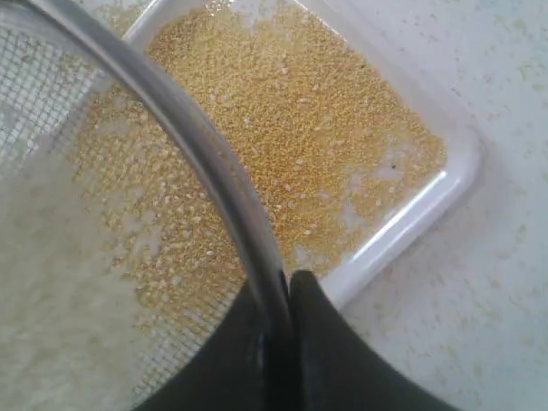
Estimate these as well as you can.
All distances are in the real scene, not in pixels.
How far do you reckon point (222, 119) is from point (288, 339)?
about 17.4 cm
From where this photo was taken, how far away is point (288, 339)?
about 9.6 cm
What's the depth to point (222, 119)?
about 24.9 cm
